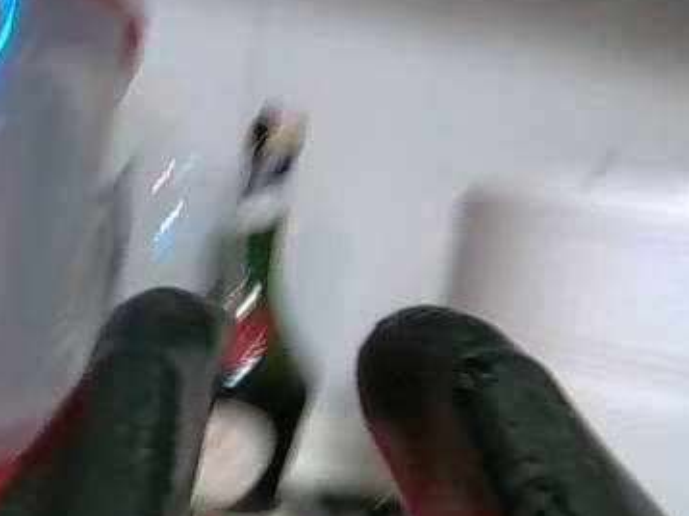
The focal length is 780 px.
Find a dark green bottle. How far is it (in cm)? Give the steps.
Location: (260, 387)
Opposite edges: (245, 512), (283, 111)
Apparent size = √((283 − 245)² + (512 − 111)²) = 403 px
Physical size ≈ 22.8 cm
Distance = focal length × physical size / apparent size = 780 × 22.8 / 403 = 44.1 cm
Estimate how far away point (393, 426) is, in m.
0.093
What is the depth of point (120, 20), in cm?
36.2
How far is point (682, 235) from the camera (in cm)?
31.3
